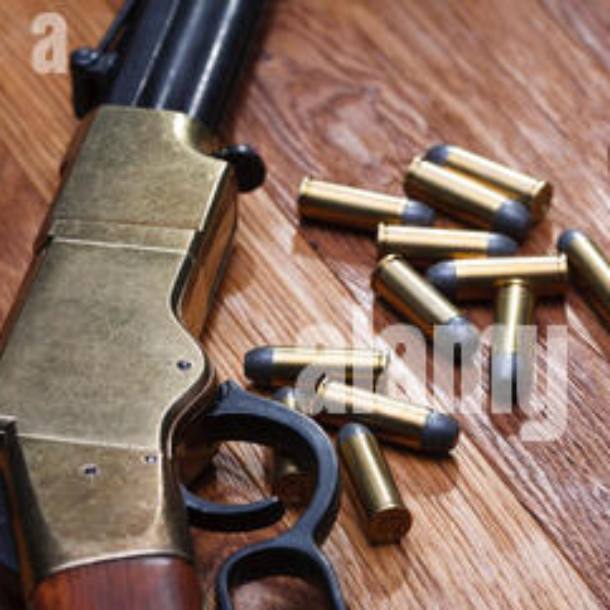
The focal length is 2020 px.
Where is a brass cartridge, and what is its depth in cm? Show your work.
Position in the image: (386, 417)
Endpoints: (313, 394), (457, 439)
Apparent size = √((457 − 313)² + (439 − 394)²) = 151 px
True size ≈ 4.1 cm
Depth = focal length × true size / apparent size = 2020 × 4.1 / 151 = 54.8 cm
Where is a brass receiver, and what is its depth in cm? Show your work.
Position in the image: (109, 344)
Endpoints: (59, 570), (160, 112)
Apparent size = √((160 − 59)² + (570 − 112)²) = 469 px
True size ≈ 11.9 cm
Depth = focal length × true size / apparent size = 2020 × 11.9 / 469 = 51.3 cm
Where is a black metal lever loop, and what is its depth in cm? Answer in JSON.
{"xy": [286, 563], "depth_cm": 50.7}
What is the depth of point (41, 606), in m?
0.47
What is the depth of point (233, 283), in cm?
60.5
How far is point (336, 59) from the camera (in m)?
0.68
